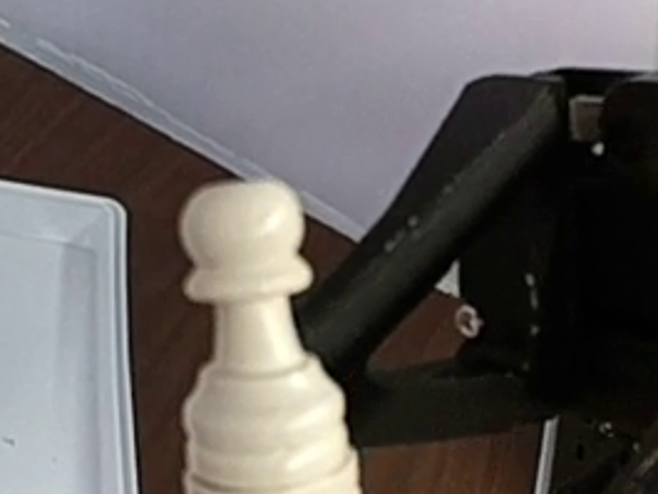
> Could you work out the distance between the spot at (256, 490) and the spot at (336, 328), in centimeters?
About 4.0 cm, straight-line.
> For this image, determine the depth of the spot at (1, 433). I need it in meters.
The depth is 0.383 m.
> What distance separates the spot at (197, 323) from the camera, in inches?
19.5 in from the camera.
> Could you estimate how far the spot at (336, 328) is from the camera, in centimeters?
Its depth is about 11.1 cm.
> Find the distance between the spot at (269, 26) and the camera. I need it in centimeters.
60.4 cm, roughly.
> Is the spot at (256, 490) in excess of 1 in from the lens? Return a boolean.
True
